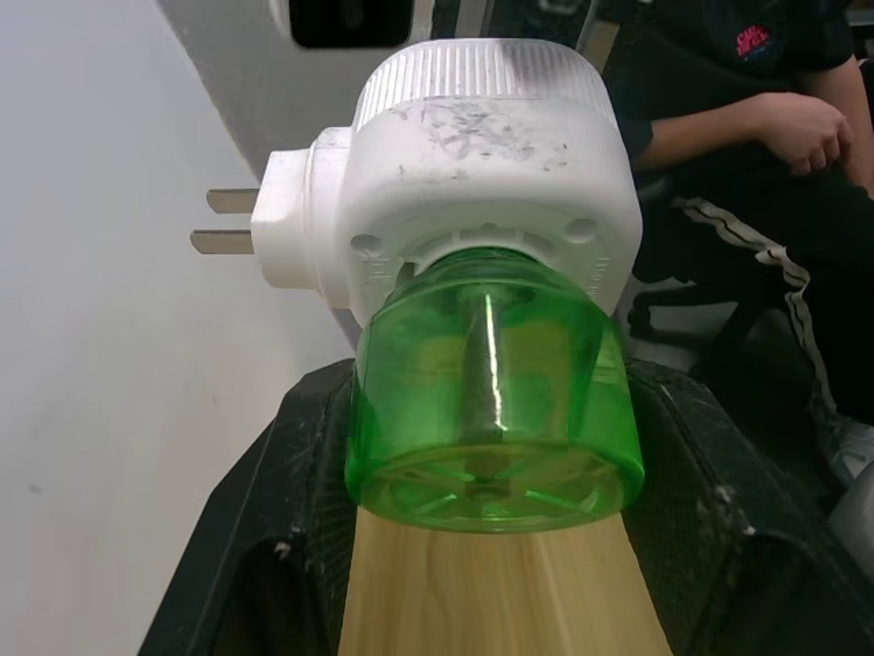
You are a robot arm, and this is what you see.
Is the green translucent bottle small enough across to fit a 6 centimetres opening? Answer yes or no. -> yes
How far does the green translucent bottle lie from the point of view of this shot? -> about 6.4 centimetres
